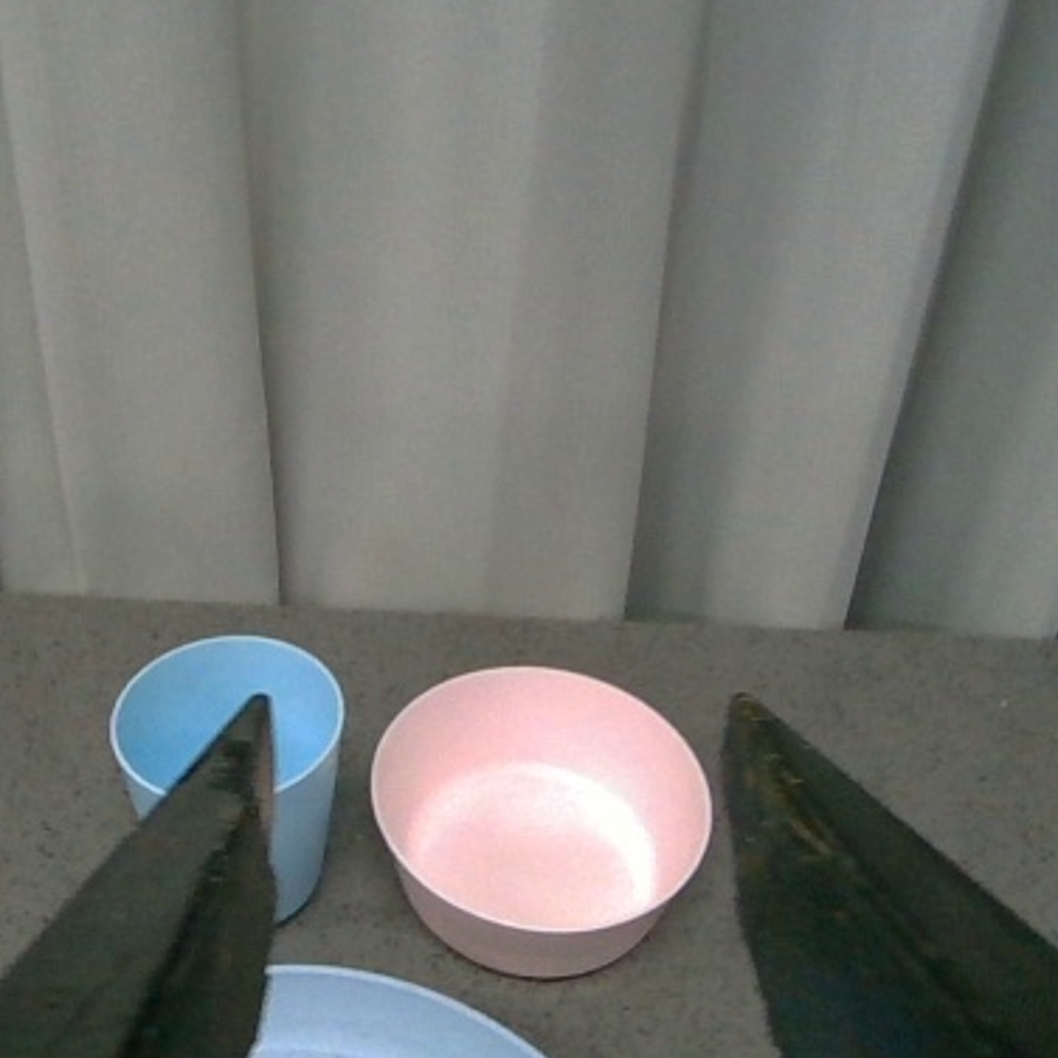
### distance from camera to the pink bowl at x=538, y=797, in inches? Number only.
17.5

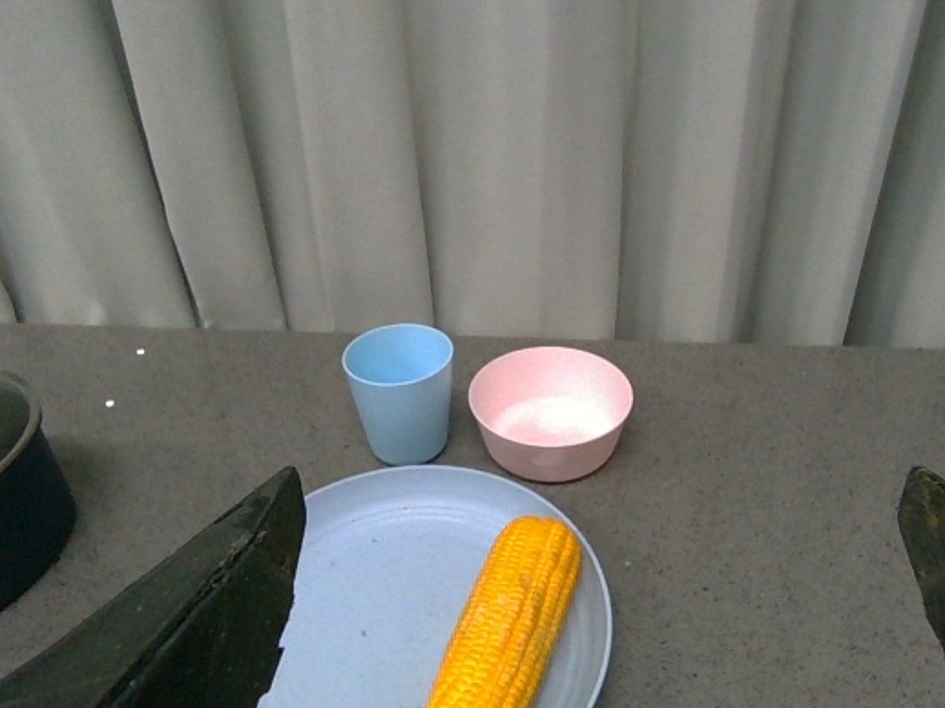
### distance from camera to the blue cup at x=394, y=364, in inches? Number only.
21.6

